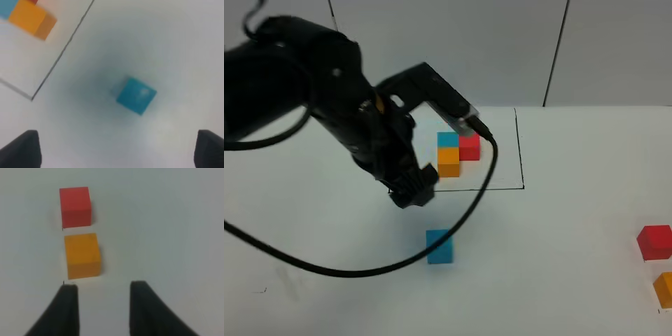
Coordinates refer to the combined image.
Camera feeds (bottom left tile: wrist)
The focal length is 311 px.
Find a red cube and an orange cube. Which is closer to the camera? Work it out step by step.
Red cube: at (76, 205), depth ≈ 40.4 cm
Orange cube: at (82, 254), depth ≈ 36.1 cm
Depths: 36.1 < 40.4
Closer to the camera: orange cube
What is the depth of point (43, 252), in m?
0.404
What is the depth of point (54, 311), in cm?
9.4
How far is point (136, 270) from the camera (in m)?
0.395
